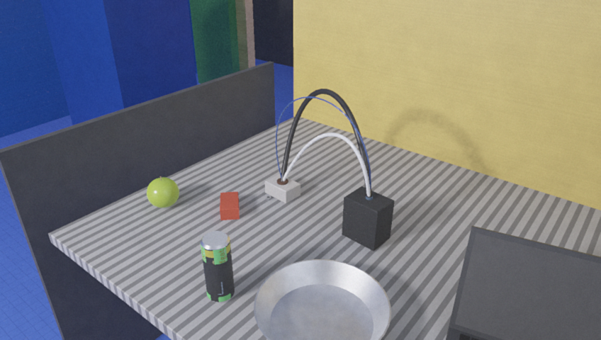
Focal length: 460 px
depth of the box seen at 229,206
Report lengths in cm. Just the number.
109.9
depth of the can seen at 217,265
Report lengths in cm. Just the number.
82.2
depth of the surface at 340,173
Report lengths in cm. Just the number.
130.2
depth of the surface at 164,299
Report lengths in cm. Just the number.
87.5
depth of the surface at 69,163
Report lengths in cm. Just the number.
117.3
